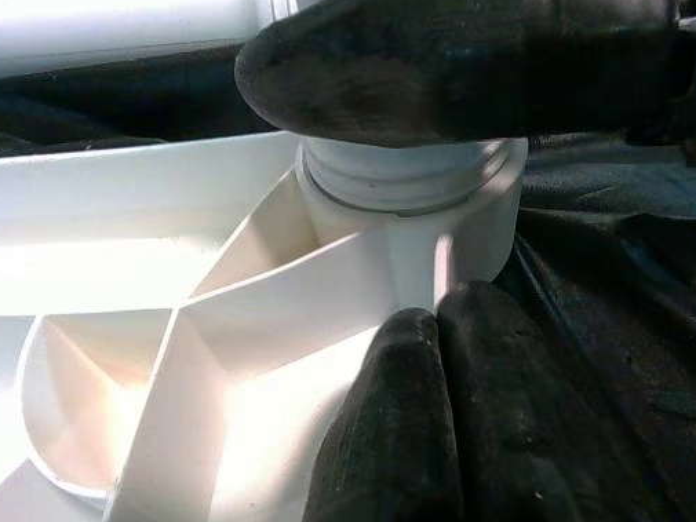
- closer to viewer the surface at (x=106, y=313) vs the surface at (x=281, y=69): The surface at (x=281, y=69).
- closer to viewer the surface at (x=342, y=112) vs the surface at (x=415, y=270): The surface at (x=342, y=112).
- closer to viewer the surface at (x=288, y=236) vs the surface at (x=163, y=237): The surface at (x=288, y=236).
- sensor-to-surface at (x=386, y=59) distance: 8.2 cm.
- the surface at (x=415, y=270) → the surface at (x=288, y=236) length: 3.5 cm.
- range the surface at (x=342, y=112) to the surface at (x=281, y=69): 1.2 cm.
